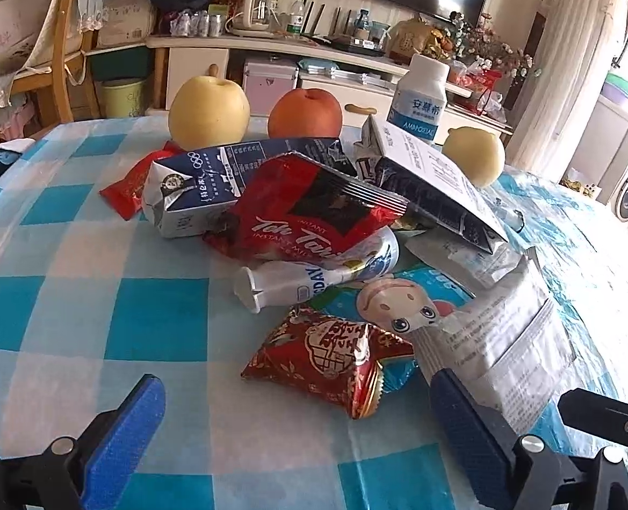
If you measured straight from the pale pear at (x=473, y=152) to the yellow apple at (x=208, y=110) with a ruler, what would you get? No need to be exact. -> 11 in
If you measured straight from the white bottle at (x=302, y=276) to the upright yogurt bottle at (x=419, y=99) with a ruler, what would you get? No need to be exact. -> 9 in
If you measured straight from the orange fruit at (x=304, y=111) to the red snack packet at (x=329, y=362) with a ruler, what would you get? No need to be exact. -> 10 in
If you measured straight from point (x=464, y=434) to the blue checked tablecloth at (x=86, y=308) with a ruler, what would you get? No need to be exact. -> 8 in
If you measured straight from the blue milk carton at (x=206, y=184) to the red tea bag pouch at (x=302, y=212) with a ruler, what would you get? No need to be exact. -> 2 in
